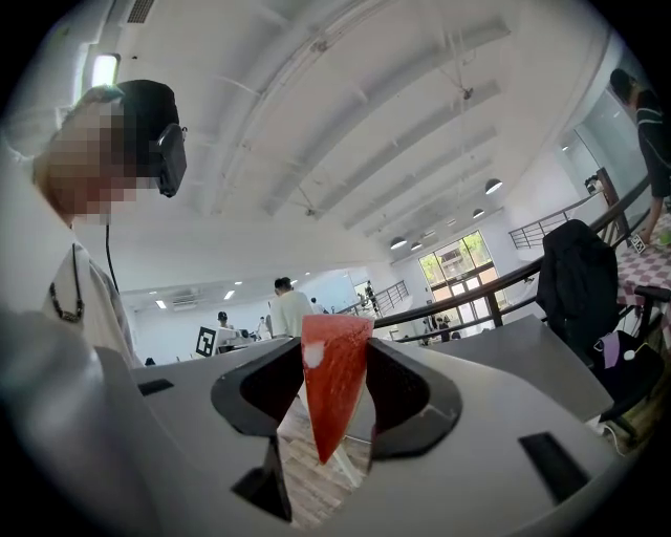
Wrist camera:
How far is the red watermelon near x=333, y=377 located from pixel x=297, y=148? About 2.74 m
Please tell me the depth of pixel x=309, y=125 as seen from the camera. About 1.75 m
The red watermelon near x=333, y=377 closer than 0.06 m to the lens? Write 1 for yes and 0 for no. 0
which is nearer, pixel x=337, y=173 or pixel x=308, y=342 Pixel x=308, y=342
Could you work out the distance between pixel x=309, y=125 and pixel x=337, y=173? About 1.08 m
depth of pixel x=332, y=353 About 0.09 m
